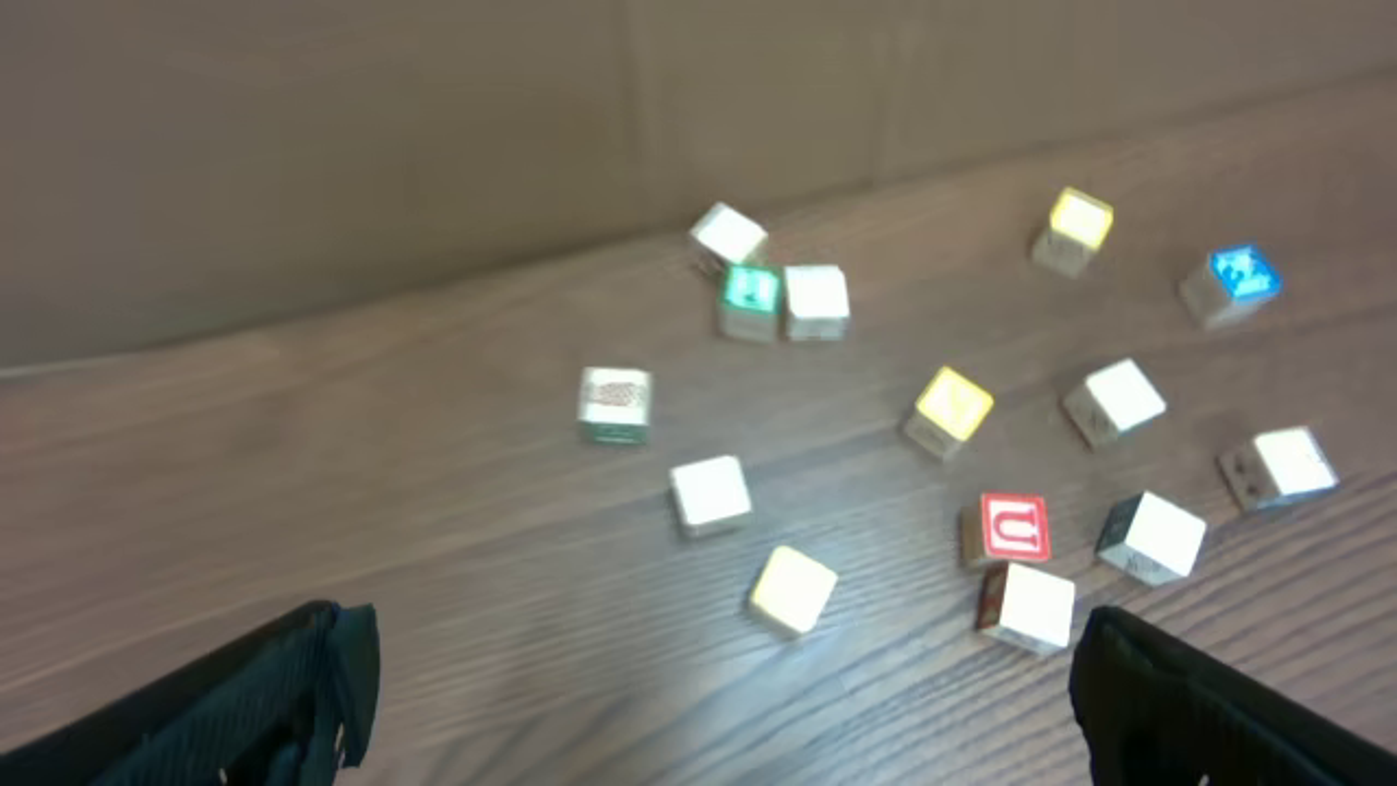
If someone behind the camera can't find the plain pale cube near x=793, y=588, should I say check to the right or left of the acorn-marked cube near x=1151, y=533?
left
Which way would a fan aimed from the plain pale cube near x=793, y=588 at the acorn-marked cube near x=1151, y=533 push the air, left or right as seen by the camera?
right
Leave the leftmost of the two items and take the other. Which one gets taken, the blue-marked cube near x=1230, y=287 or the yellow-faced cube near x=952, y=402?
the blue-marked cube
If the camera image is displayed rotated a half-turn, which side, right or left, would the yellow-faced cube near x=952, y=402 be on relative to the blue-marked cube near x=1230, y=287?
right
